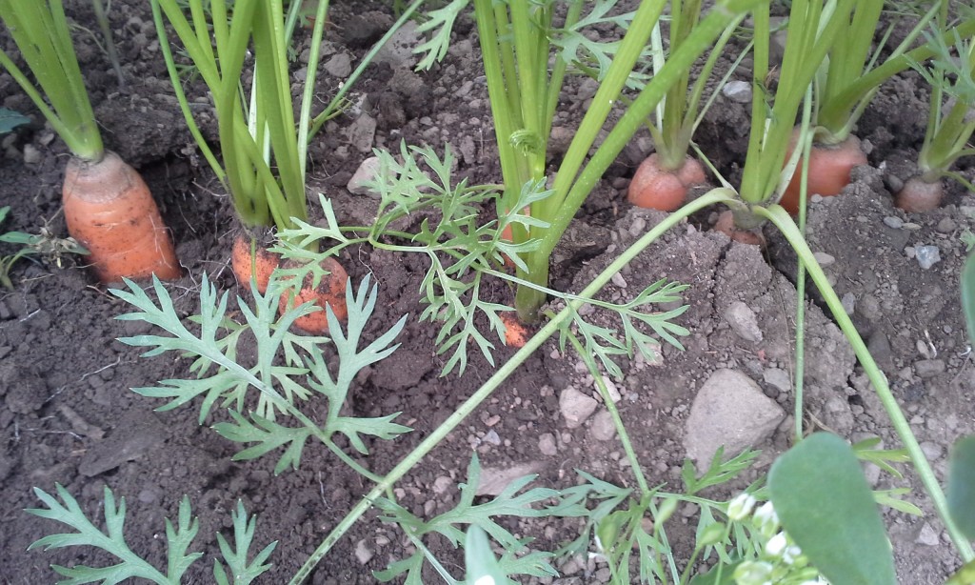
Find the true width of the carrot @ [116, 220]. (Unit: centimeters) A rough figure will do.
4 cm

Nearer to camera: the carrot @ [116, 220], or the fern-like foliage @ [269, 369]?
The fern-like foliage

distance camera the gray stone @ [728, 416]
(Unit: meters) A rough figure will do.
0.34 m

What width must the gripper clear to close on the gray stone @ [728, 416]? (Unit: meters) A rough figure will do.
0.04 m

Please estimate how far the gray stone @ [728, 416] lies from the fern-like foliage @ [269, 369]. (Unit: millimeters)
170 mm

